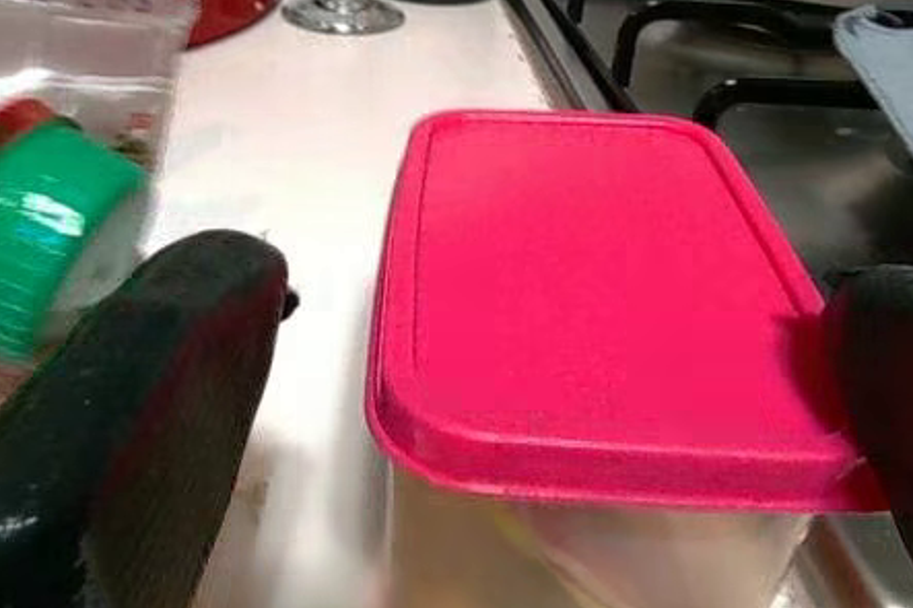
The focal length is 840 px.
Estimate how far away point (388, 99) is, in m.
0.357
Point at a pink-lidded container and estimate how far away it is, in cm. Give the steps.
Location: (606, 409)
Edge pixels: (367, 410), (839, 410)
Span in the image = 839 − 367 = 472 px
True span ≈ 5.6 cm
Distance from the camera = focal length × true span ÷ span in the image = 840 × 5.6 ÷ 472 = 10.0 cm
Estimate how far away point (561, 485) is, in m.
0.093
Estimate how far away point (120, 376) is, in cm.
6.5
